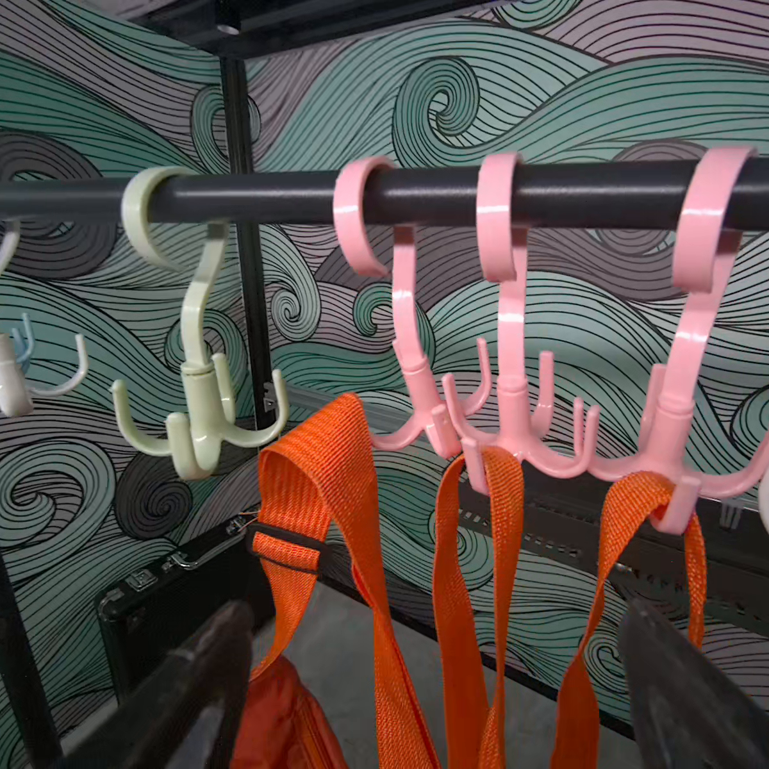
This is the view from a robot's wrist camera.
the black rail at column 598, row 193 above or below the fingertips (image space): above
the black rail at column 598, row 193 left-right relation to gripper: right
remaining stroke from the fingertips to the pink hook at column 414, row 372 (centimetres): 10.3
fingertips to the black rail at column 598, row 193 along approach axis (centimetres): 7.7
